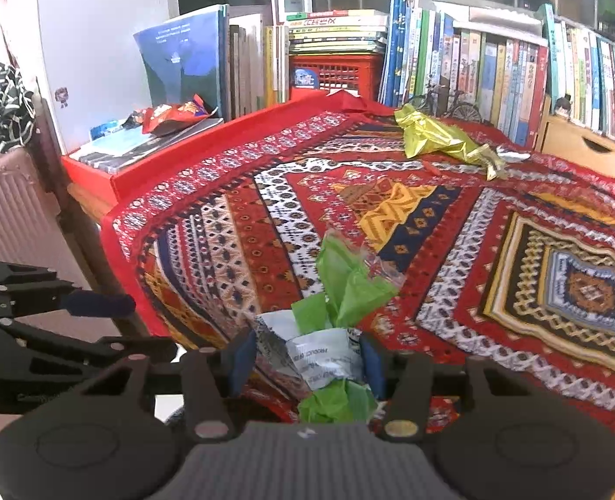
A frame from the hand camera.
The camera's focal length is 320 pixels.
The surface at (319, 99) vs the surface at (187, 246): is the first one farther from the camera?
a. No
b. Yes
b.
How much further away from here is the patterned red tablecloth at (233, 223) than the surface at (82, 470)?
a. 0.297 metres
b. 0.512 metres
a.
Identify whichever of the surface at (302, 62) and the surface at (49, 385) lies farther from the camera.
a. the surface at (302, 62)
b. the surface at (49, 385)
a.
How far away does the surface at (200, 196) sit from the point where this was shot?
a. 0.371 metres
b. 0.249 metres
a.
